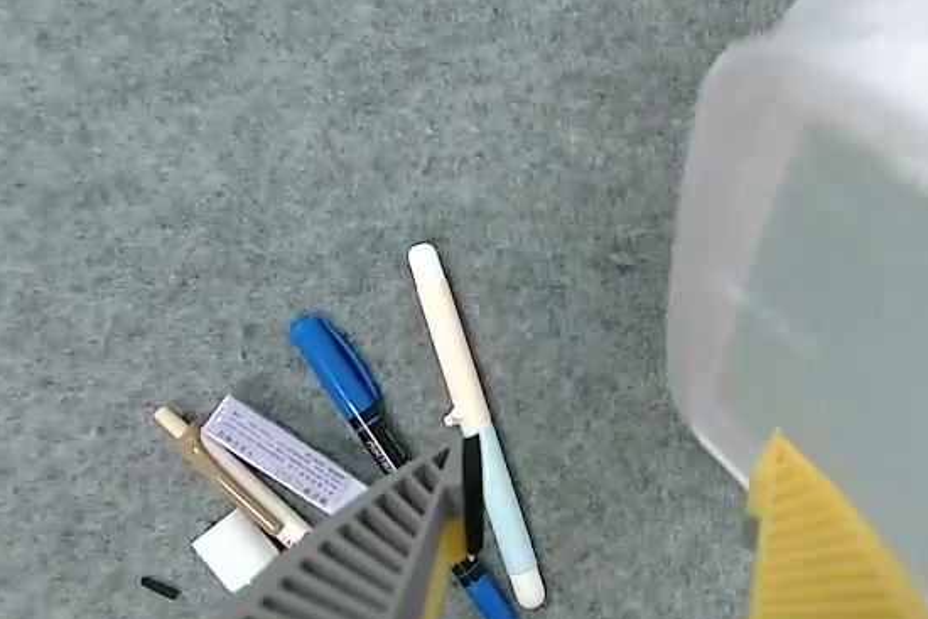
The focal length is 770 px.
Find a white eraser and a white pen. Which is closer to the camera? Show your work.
White eraser: at (235, 549), depth: about 25.6 cm
White pen: at (471, 414), depth: about 28.4 cm
Compare the depths: 25.6 < 28.4
Answer: white eraser
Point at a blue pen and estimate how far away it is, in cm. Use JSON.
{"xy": [328, 353], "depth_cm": 27.2}
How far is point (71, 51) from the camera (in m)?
0.272
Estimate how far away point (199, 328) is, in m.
0.273
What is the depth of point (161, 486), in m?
0.266
